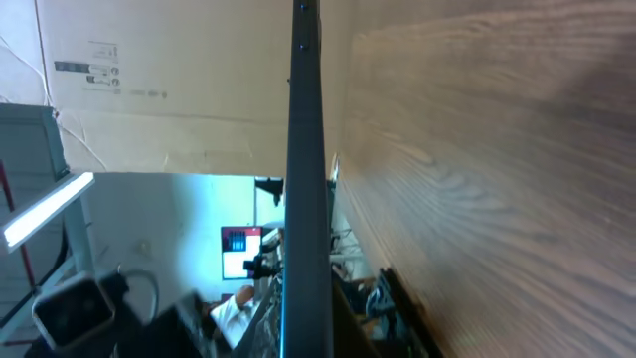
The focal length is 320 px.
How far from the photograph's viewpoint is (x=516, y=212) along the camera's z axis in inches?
10.61

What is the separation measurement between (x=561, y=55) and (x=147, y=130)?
767mm

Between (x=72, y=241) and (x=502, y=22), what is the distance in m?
3.84

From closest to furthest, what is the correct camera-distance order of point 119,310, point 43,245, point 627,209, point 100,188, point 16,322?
point 627,209 < point 119,310 < point 16,322 < point 43,245 < point 100,188

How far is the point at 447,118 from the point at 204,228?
3641 mm

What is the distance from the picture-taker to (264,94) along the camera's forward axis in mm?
783

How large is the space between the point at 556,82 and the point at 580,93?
0.074 feet

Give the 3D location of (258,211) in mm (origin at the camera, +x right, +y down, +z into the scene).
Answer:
(-648, 386, 3735)

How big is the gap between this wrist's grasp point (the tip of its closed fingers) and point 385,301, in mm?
427

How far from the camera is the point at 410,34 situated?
0.46 m

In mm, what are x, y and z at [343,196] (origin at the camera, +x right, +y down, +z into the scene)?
(71, 46, 806)

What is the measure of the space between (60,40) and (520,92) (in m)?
0.81

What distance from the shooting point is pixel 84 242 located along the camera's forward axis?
3.19 metres

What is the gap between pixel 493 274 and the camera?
0.29m

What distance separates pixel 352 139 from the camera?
2.415 ft

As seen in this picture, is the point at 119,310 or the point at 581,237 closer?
the point at 581,237

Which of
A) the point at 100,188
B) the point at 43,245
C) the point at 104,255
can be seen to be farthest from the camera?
the point at 104,255

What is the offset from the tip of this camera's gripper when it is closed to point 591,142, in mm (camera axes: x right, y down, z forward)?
(182, -58, 114)

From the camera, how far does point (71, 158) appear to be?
729mm

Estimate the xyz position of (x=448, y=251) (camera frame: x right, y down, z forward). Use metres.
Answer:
(0.151, 0.083, 0.363)

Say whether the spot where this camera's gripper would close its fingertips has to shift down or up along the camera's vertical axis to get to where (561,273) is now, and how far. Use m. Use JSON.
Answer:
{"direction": "down", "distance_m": 0.034}

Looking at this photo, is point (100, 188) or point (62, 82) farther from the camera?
point (100, 188)

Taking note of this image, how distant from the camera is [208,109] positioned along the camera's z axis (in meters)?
0.76

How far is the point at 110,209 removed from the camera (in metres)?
3.35

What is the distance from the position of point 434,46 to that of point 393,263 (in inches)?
12.61

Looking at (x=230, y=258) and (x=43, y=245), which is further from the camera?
(x=230, y=258)

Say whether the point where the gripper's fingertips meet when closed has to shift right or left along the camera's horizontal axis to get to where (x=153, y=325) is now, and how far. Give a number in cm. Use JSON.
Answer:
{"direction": "left", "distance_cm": 13.5}
